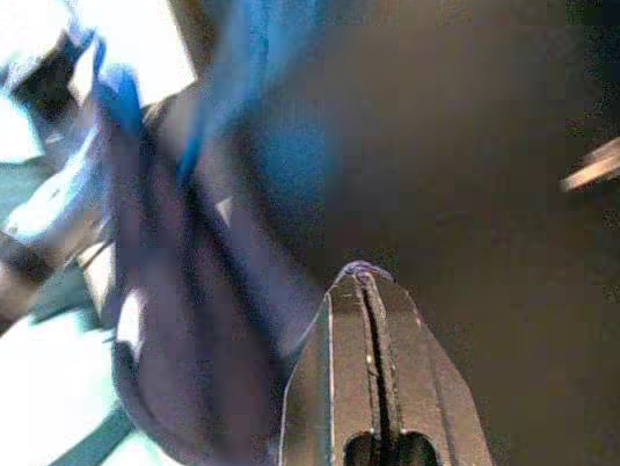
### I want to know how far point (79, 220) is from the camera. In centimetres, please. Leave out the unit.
37.7

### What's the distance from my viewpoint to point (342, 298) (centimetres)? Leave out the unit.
9.0

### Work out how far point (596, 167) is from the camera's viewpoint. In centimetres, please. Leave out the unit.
82.4

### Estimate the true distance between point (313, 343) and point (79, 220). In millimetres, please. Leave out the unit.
350

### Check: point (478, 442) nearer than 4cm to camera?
No

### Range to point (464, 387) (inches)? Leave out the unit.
2.9

